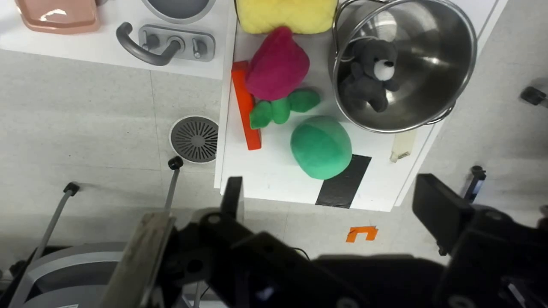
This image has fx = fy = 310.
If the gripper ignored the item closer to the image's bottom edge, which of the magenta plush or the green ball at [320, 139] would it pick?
the magenta plush
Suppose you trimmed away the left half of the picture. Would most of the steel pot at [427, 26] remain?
yes
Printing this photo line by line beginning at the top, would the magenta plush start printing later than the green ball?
no
